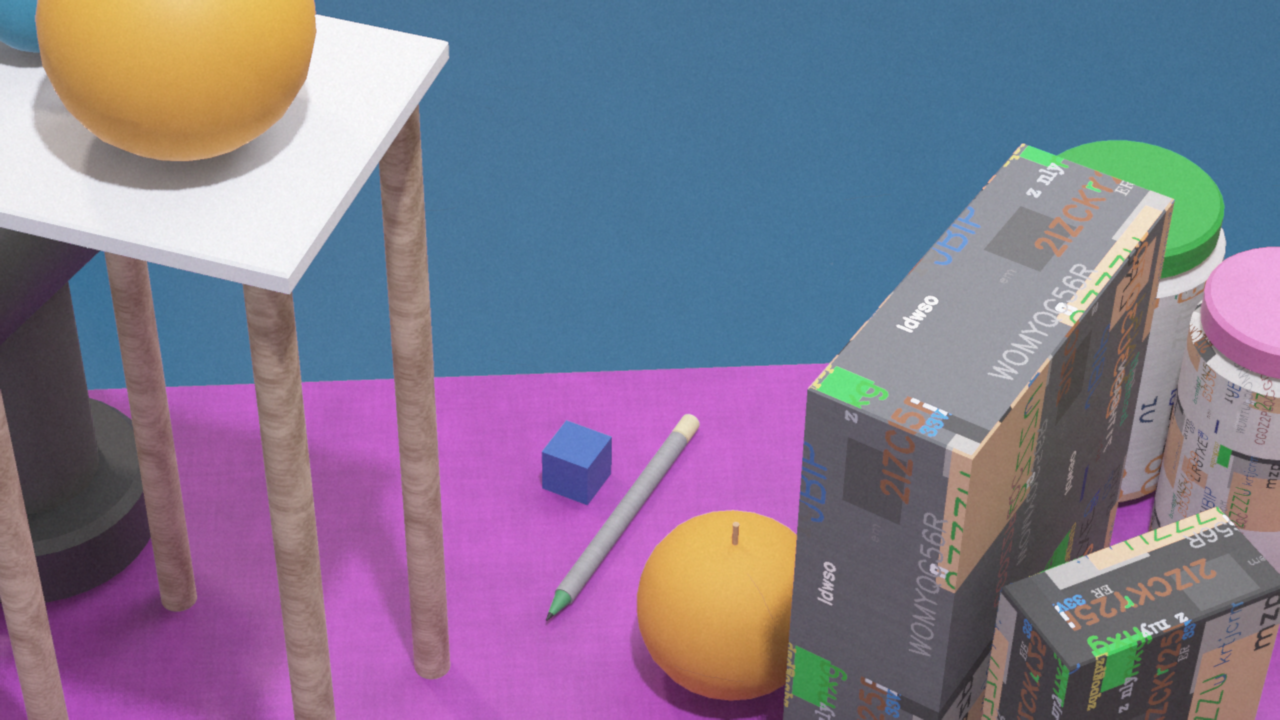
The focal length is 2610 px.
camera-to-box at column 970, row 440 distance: 821 millimetres
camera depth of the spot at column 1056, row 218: 904 millimetres
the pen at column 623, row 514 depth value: 1088 millimetres
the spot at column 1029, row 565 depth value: 929 millimetres
